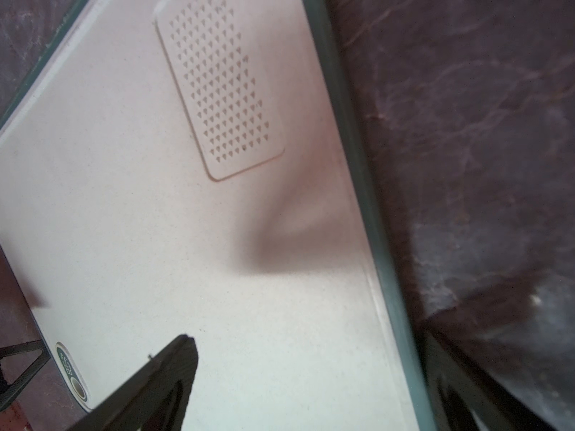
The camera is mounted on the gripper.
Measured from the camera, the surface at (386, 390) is 97 millimeters away.
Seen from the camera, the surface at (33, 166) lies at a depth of 188 millimeters.
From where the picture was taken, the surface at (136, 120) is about 122 millimeters away.
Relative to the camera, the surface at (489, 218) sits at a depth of 71 millimeters.
